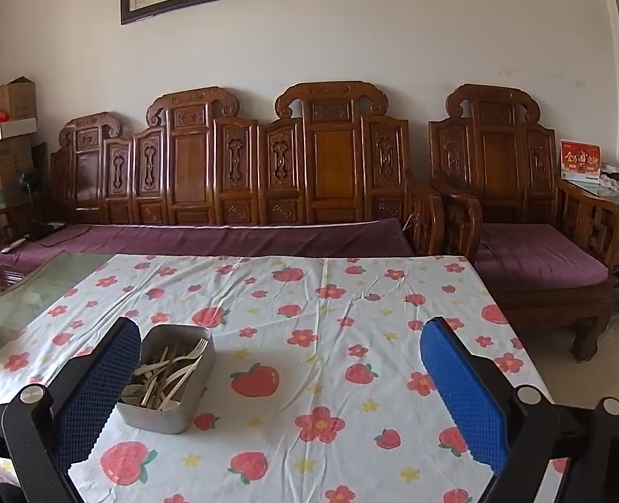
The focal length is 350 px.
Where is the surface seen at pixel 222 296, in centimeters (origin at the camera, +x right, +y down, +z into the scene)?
(-20.4, 10.9, 80.2)

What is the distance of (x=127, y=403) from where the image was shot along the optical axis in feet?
1.439

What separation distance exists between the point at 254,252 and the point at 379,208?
24.44 inches

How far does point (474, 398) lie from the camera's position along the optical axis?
84 mm

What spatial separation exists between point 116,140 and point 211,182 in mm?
657

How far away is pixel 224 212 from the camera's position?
1.642m

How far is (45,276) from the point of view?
2.887 feet

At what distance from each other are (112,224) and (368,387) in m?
1.704

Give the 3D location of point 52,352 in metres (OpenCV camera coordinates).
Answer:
(-0.531, 0.227, 0.559)

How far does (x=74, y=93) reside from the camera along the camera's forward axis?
160.8cm

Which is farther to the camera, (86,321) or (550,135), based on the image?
(550,135)

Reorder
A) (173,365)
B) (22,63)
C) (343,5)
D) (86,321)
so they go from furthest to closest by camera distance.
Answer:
(22,63)
(343,5)
(86,321)
(173,365)

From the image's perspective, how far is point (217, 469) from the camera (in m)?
0.379

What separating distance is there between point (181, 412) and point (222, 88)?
1.545 m

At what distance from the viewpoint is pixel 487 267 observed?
103.1 centimetres

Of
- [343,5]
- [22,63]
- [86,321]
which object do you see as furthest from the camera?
[22,63]

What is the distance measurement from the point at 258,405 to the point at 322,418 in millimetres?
100

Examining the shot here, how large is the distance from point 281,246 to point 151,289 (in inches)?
23.98

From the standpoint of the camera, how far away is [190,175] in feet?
5.348

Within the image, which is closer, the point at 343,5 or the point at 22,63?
the point at 343,5

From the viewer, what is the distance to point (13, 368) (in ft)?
1.602

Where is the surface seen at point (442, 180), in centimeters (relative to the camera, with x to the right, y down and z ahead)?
(59.9, -30.7, 145.2)

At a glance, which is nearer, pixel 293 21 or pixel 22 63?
pixel 293 21
